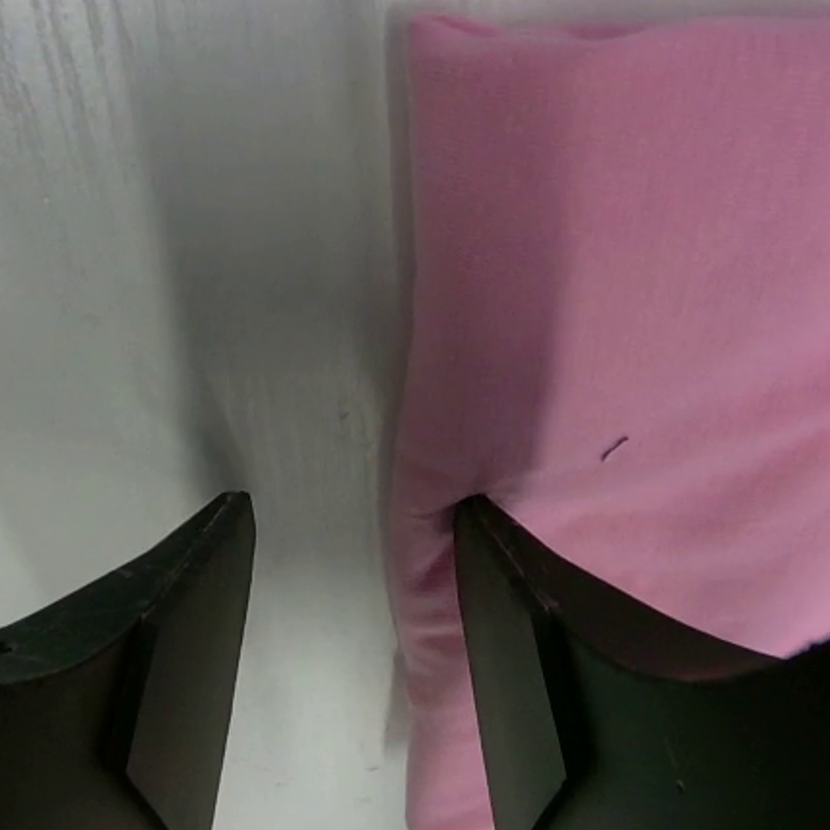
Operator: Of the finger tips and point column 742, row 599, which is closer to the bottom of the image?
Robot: Point column 742, row 599.
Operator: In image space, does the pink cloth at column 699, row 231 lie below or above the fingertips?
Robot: Above.
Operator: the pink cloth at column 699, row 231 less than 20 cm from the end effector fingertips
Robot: Yep.
